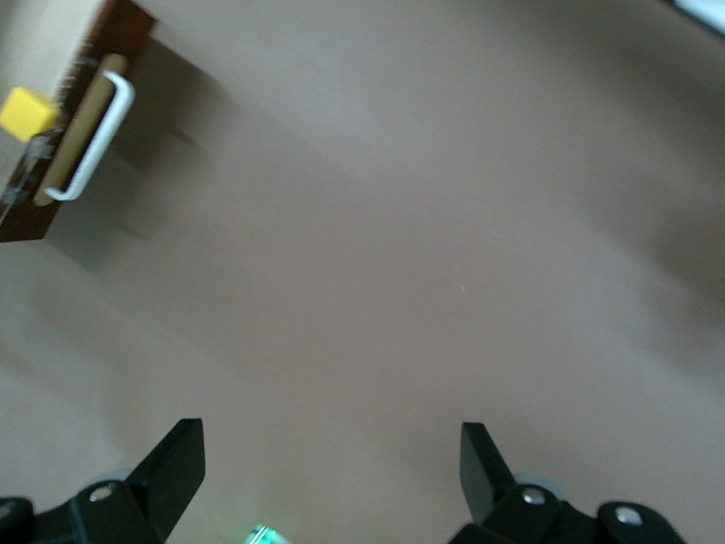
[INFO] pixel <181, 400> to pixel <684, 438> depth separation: 105 millimeters
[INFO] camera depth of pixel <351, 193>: 622 millimeters
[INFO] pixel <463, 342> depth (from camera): 623 millimeters
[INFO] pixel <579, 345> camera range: 601 millimeters
